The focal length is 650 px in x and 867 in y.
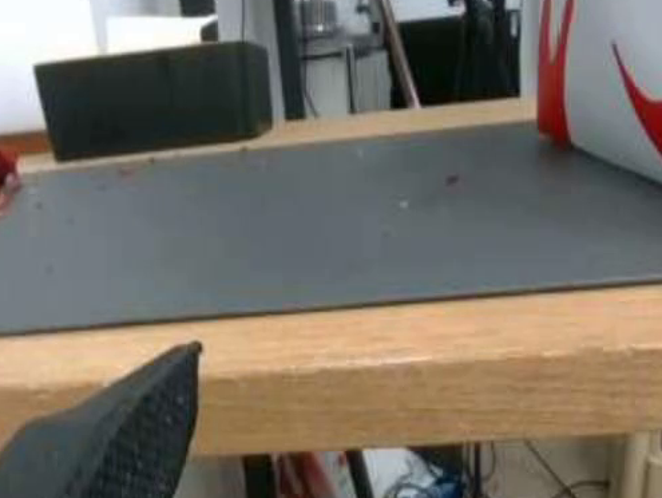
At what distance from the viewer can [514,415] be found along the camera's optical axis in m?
0.186

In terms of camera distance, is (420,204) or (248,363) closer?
(248,363)

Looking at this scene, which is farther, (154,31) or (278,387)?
(154,31)

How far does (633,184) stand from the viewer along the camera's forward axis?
1.100 ft

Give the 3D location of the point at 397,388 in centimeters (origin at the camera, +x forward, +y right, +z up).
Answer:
(19.3, 2.0, -3.2)

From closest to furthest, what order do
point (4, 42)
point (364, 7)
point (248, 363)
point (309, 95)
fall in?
point (248, 363), point (4, 42), point (309, 95), point (364, 7)

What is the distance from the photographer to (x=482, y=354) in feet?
0.616

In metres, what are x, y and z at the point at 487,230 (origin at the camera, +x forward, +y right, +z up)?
(0.293, 0.072, 0.006)

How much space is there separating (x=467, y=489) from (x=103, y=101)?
109.8cm

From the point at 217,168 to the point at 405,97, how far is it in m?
2.177

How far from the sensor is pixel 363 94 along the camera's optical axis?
2.165 m

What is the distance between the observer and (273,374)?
201 mm

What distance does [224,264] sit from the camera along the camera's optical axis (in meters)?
0.308

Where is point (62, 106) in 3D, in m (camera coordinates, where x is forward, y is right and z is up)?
(0.750, -0.284, 0.112)

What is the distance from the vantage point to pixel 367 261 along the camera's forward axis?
27.8 centimetres

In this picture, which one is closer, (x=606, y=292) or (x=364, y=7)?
(x=606, y=292)

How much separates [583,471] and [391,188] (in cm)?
135.2

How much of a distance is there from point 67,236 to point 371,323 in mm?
251

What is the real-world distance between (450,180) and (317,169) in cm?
12.2

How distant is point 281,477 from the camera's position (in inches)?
53.52

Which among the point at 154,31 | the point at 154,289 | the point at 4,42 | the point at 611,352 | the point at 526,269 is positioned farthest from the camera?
the point at 4,42

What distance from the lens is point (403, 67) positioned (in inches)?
103.96

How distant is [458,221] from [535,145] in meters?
0.193
